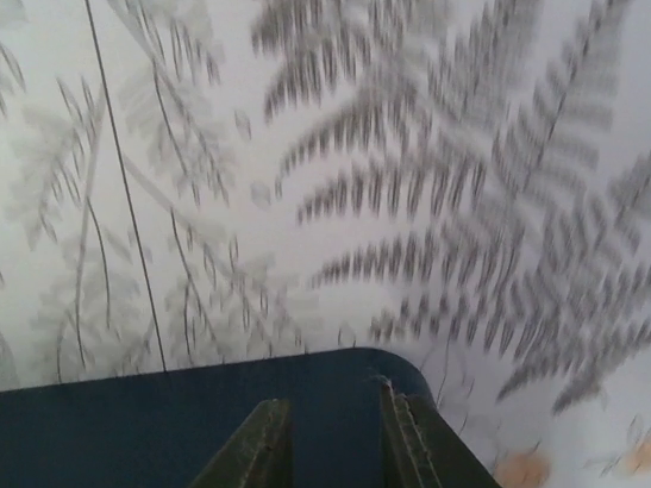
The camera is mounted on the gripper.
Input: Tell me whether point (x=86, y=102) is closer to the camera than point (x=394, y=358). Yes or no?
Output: Yes
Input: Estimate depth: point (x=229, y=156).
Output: About 11.7 centimeters.
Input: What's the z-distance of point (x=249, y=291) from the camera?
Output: The camera is 13.0 centimeters from point (x=249, y=291).
